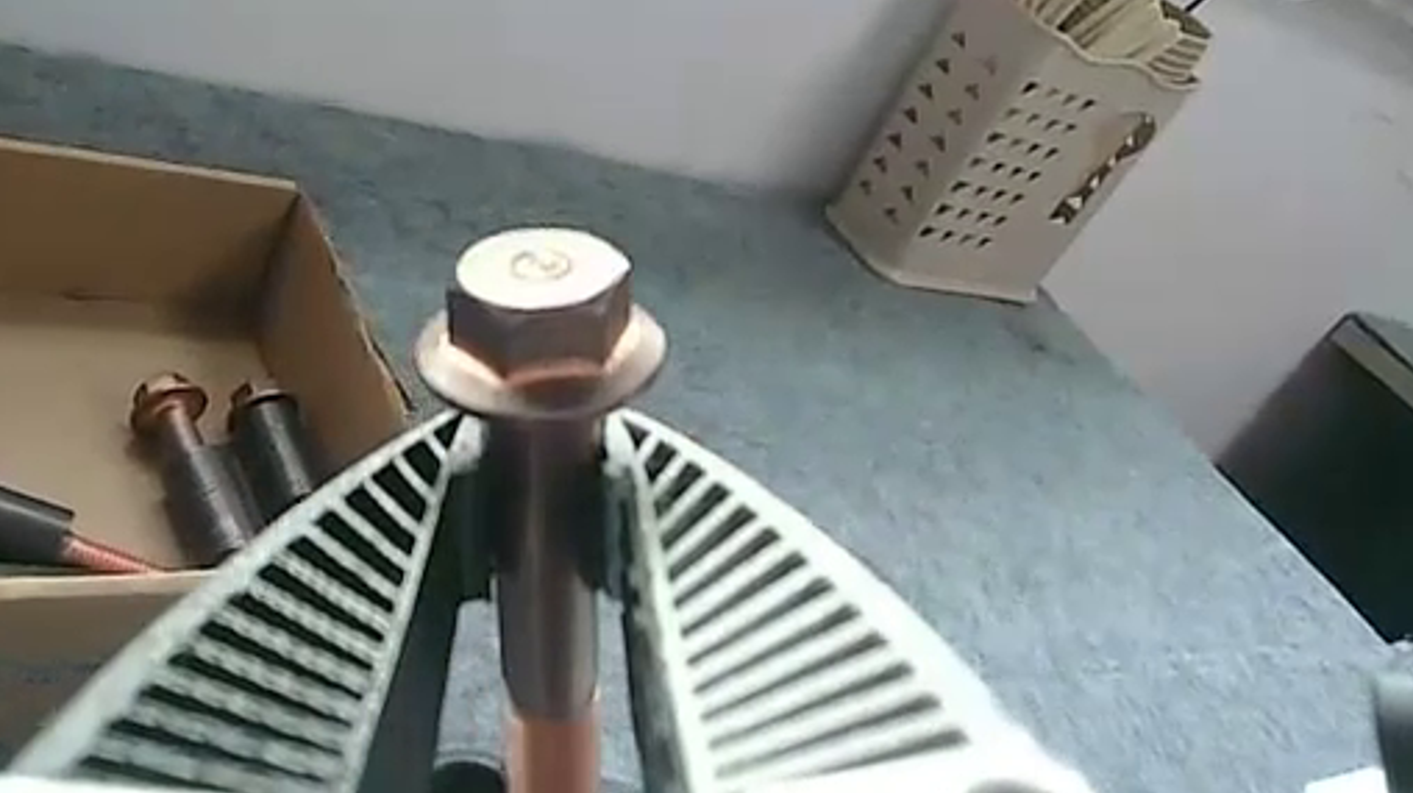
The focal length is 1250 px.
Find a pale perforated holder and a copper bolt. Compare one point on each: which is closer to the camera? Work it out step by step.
Pale perforated holder: at (1013, 132), depth ≈ 63.7 cm
Copper bolt: at (543, 346), depth ≈ 10.8 cm
Compare the depths: 10.8 < 63.7
Closer: copper bolt
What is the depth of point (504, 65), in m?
0.58
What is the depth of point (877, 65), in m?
0.67
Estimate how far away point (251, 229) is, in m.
0.39
